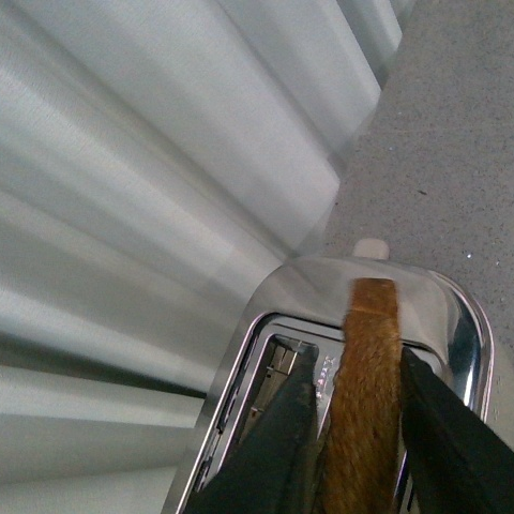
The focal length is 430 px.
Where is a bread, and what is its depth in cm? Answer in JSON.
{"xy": [364, 397], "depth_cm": 9.0}
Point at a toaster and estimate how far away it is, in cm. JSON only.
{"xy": [456, 333], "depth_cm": 19.6}
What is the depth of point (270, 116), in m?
0.406
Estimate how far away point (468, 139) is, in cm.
45.3
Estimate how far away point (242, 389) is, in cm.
24.1
